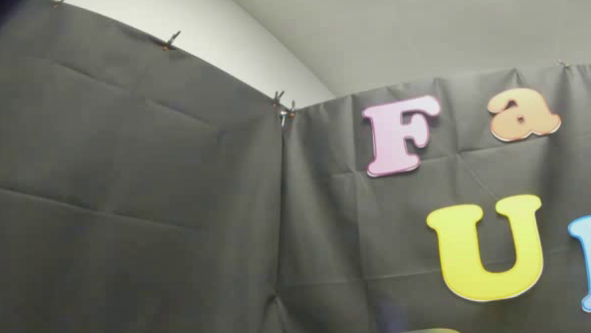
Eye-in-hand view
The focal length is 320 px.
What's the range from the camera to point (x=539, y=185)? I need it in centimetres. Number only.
80.1
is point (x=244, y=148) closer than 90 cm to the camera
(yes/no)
no
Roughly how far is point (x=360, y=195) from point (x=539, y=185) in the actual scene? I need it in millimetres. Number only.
644
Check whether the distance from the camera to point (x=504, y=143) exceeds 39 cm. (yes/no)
yes
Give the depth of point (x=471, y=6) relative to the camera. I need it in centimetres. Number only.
235.0
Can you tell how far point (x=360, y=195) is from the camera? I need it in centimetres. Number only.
115.4
